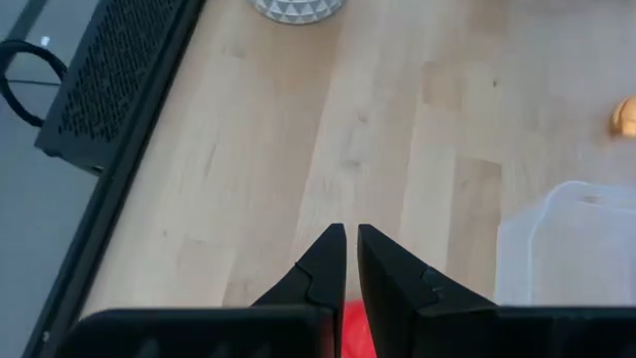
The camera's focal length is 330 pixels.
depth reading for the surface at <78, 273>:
27 cm.
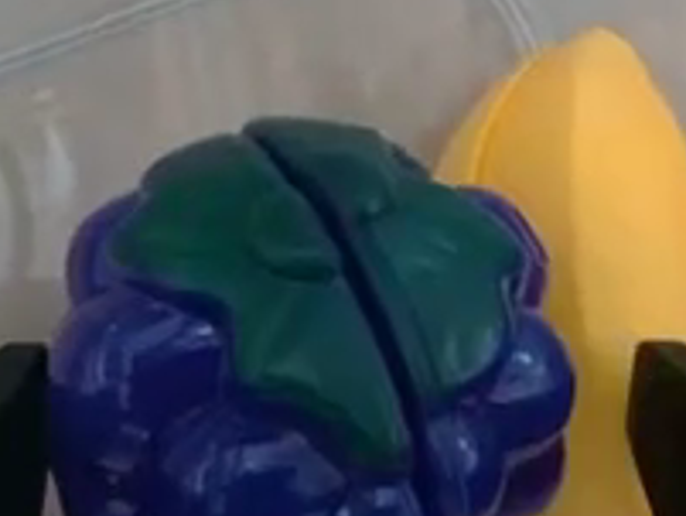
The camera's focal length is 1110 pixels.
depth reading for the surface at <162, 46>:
14 cm.
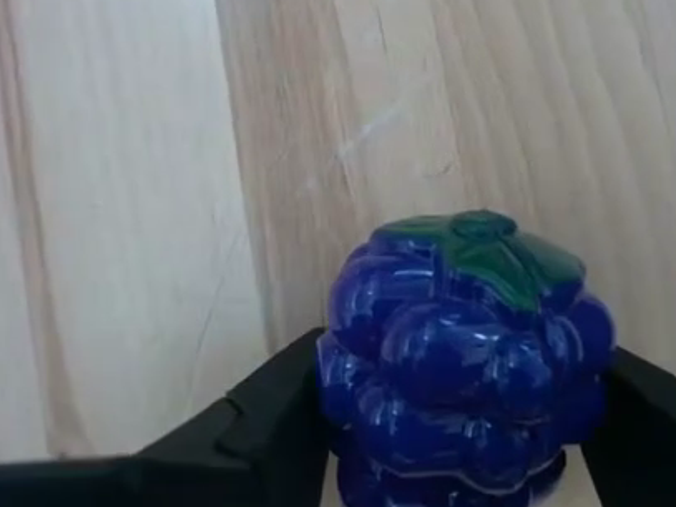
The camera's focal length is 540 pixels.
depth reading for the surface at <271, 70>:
11 cm.
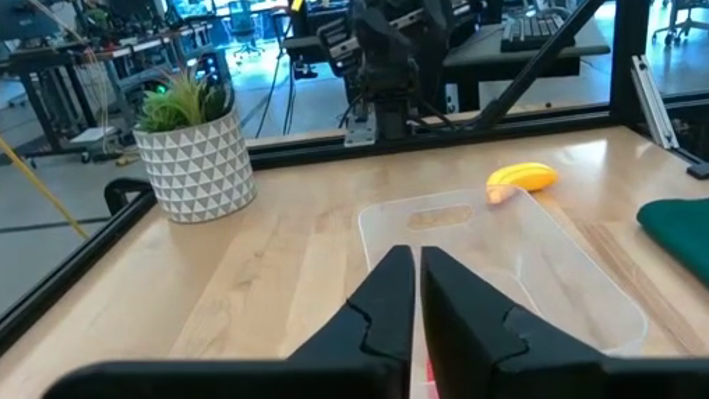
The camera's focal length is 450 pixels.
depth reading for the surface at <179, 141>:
53 cm.
